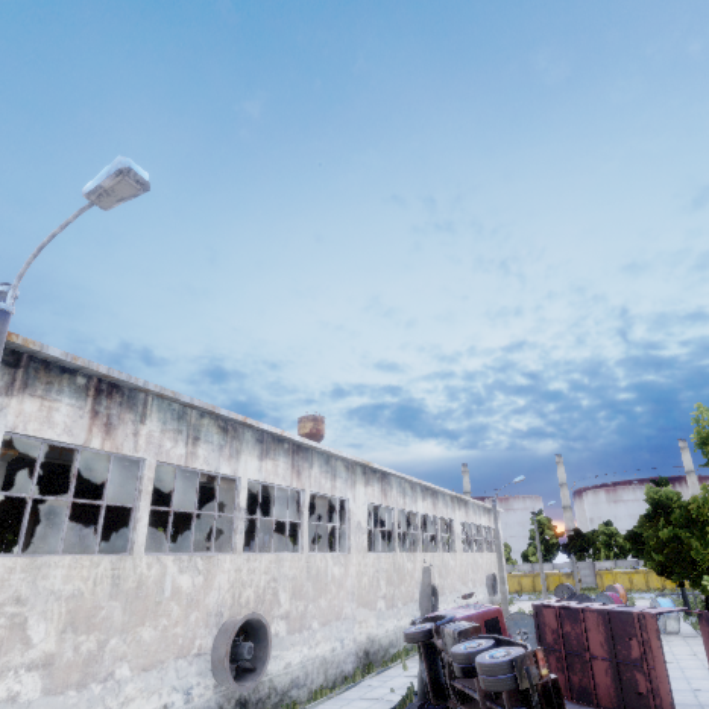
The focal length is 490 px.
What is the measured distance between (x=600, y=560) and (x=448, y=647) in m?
66.1

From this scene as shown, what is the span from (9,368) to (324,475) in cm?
1374

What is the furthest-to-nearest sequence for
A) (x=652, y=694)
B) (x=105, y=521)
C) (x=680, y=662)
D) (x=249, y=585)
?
(x=105, y=521)
(x=680, y=662)
(x=249, y=585)
(x=652, y=694)

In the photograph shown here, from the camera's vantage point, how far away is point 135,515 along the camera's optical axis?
1392cm

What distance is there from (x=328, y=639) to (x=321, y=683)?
63.7 inches

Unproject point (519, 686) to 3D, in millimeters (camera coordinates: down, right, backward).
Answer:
(7703, 3838, -10470)

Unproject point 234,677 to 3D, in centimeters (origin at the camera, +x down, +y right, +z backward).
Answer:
(1068, -385, -1578)

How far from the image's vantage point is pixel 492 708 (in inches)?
460

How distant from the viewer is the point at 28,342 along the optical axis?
470 inches

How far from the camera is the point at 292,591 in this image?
18.9m

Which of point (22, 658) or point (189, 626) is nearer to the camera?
point (22, 658)

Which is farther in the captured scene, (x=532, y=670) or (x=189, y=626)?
(x=189, y=626)

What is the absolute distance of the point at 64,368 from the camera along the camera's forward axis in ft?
42.7

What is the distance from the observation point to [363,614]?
76.5 ft

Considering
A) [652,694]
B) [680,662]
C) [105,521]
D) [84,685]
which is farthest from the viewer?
[105,521]

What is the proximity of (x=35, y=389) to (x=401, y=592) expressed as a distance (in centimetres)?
2265

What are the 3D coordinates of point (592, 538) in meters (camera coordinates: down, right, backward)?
(28.99, 37.39, -71.14)

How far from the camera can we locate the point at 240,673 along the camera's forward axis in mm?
15928

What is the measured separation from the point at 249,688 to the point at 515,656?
8.92m

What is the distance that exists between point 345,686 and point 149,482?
41.5ft

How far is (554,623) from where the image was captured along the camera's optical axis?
17.1 meters

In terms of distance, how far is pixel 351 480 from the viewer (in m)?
25.0
